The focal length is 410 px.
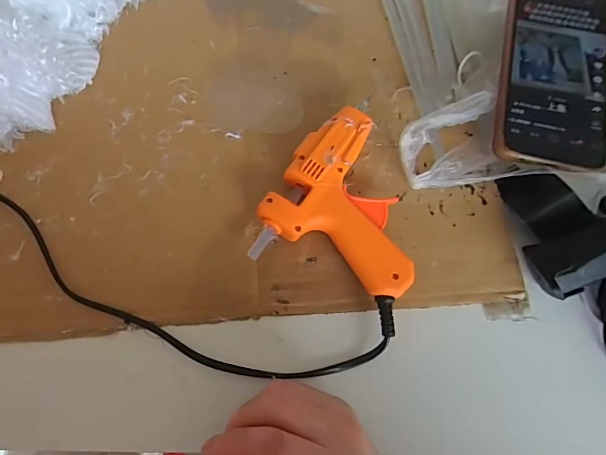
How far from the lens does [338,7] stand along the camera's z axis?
38.7 centimetres

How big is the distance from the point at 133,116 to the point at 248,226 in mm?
131

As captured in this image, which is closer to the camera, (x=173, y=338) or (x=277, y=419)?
(x=277, y=419)

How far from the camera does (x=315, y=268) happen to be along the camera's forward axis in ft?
0.98

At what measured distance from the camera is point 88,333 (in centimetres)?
25.9

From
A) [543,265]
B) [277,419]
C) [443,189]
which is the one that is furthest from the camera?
[443,189]

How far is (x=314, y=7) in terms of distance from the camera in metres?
0.38

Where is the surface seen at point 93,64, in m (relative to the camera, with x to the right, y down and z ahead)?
(-0.175, -0.136, 0.319)

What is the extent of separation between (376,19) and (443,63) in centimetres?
7.3

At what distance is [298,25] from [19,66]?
0.765 ft

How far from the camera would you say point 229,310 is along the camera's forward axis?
0.28 metres

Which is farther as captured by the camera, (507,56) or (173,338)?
(507,56)

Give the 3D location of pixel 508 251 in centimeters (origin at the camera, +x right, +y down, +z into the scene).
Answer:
(14.7, 1.7, 32.6)

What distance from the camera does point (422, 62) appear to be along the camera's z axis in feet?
1.24

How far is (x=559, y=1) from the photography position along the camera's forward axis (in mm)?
370

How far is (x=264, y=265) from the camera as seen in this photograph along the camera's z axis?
0.29 metres

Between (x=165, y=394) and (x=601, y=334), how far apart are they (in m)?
0.40

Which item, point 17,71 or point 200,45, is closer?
point 17,71

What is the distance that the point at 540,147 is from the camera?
33.2cm

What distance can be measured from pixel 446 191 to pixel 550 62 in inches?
5.24

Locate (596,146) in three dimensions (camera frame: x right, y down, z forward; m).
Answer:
(0.211, -0.059, 0.336)

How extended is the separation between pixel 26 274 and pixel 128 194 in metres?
0.09

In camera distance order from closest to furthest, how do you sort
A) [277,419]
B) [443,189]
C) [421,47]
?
[277,419]
[443,189]
[421,47]
